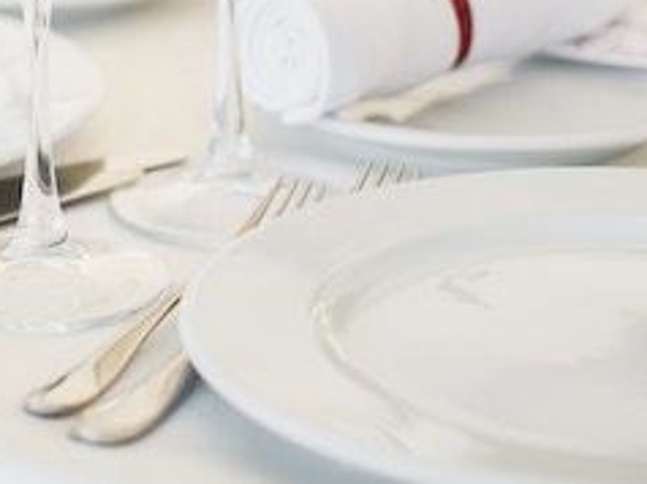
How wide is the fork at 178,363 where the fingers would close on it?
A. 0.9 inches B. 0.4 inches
A.
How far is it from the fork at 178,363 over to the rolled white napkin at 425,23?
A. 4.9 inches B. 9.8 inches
B.
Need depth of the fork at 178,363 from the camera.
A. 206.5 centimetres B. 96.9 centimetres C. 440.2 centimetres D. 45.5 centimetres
B.
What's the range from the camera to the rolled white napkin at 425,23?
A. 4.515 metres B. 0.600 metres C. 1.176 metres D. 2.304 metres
C.
